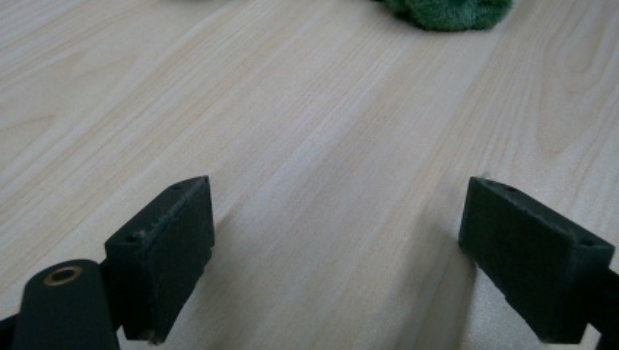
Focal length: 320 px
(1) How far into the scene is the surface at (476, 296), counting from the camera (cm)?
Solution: Close to 9.6 cm.
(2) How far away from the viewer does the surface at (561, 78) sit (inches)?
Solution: Close to 5.4 in.
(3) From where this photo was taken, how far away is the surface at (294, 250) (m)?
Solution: Roughly 0.103 m.
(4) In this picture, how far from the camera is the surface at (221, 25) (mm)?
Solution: Estimated at 154 mm.
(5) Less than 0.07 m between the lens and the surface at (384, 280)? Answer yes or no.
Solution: no
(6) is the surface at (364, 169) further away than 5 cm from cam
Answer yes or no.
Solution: yes
